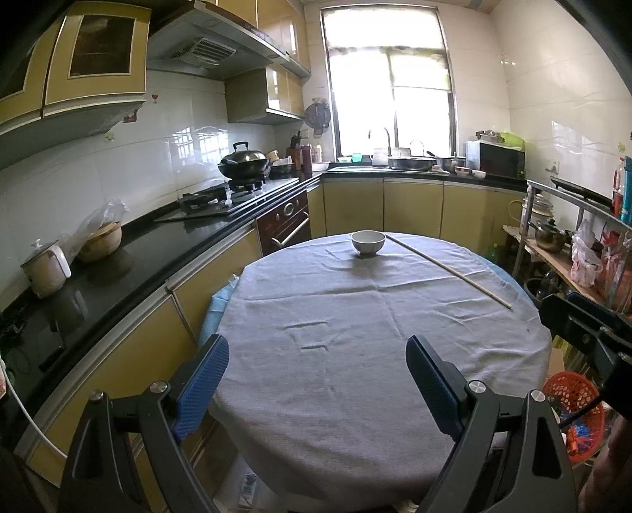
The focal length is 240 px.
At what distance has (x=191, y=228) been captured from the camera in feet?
2.238

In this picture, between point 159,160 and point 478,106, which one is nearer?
point 159,160

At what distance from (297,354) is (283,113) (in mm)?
1704

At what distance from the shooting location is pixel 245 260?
776mm

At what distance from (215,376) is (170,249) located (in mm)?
561

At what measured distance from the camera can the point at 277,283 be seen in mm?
672

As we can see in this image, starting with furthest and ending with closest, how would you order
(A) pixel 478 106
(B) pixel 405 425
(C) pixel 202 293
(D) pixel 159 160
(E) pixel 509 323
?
(A) pixel 478 106, (D) pixel 159 160, (C) pixel 202 293, (E) pixel 509 323, (B) pixel 405 425

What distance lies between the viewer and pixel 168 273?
46.4cm

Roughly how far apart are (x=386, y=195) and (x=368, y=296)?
1.194m

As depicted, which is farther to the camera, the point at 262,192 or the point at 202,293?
the point at 262,192

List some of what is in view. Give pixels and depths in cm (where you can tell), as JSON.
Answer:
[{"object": "black kitchen counter", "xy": [138, 253], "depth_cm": 55.7}, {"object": "cluttered metal rack", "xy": [573, 237]}, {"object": "red mesh basket", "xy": [577, 418]}, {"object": "white bowl", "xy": [368, 242], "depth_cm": 80.4}, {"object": "long thin wooden stick", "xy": [446, 268], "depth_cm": 66.1}, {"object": "sink counter", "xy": [415, 174], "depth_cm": 145.0}]

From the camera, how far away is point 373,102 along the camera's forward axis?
1767 millimetres

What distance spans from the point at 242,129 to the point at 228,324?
1616 millimetres

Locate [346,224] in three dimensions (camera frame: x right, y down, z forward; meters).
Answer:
(0.224, -0.339, 1.732)

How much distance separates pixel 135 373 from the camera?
1.185 feet

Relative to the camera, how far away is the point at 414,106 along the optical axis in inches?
66.49

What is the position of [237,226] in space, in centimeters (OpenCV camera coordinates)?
(-24.2, -13.8, 72.0)

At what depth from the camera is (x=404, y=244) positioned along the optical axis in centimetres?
83.9
